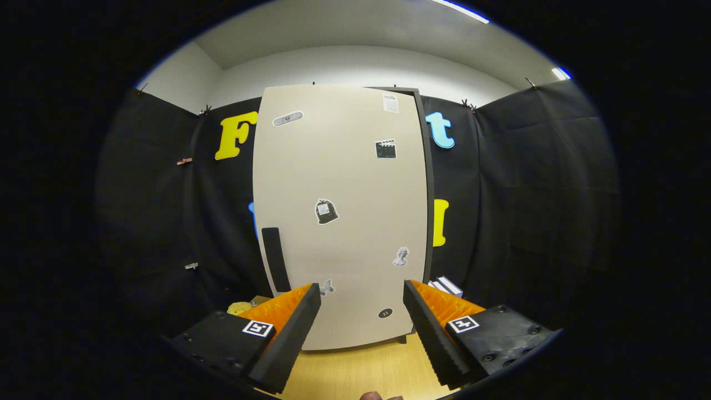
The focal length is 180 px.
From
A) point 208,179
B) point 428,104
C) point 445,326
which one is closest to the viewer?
point 445,326

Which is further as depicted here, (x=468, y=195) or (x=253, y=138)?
(x=468, y=195)

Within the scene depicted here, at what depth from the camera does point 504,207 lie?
847mm

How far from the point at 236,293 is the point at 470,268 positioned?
153.4cm

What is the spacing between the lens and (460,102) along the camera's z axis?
1035 mm

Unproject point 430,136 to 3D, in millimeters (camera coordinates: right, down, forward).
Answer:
(425, -494, 982)

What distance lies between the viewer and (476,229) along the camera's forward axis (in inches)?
41.67

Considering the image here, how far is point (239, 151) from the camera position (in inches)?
28.73

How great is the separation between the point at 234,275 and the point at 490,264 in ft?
4.99

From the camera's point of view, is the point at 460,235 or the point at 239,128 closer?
the point at 239,128

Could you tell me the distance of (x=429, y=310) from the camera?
3.71 inches

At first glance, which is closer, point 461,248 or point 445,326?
point 445,326

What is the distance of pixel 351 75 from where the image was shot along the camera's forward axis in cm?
91.5

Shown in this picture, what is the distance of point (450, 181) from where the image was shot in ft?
3.34

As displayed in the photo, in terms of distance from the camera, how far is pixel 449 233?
40.81 inches

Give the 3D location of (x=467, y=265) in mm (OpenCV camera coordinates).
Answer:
(753, 469, 1068)

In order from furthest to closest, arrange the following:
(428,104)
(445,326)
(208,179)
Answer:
(428,104), (208,179), (445,326)

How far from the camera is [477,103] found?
103.7 cm

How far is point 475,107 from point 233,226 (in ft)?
6.16

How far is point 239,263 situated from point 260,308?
900 millimetres

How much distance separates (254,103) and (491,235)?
1679 millimetres

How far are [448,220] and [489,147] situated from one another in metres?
0.66

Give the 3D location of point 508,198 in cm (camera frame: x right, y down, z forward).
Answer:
(86.8, -5.9, 81.0)
